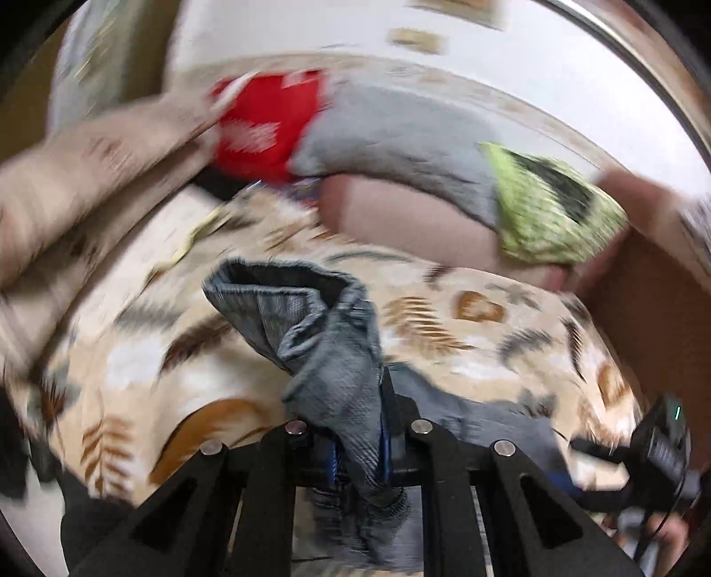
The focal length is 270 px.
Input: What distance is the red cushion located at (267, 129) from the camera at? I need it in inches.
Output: About 21.8 in
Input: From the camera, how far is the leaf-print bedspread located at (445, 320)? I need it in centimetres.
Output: About 46.9 cm
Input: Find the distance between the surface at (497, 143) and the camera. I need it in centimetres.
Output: About 63.8 cm
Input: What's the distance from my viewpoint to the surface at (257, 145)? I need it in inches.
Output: About 23.0 in
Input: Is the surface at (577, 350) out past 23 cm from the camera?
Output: Yes
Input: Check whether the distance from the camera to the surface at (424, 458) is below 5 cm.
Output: No
